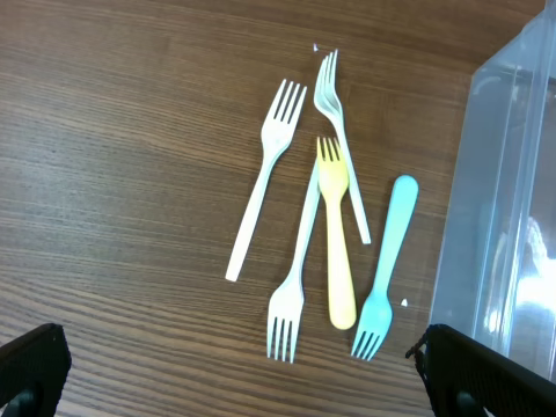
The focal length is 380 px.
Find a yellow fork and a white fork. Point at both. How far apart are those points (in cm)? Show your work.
Yellow fork: at (331, 162), depth ≈ 31.5 cm
White fork: at (279, 125), depth ≈ 31.7 cm
Difference across the image ≈ 5.4 cm
Depth difference = 31.7 - 31.5 = 0.2 cm
Total distance = √(difference across the image² + depth difference²) = √(5.4² + 0.2²) = 5.4 cm
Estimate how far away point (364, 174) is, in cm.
32.0
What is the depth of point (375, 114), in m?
0.329
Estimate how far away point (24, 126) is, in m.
0.303
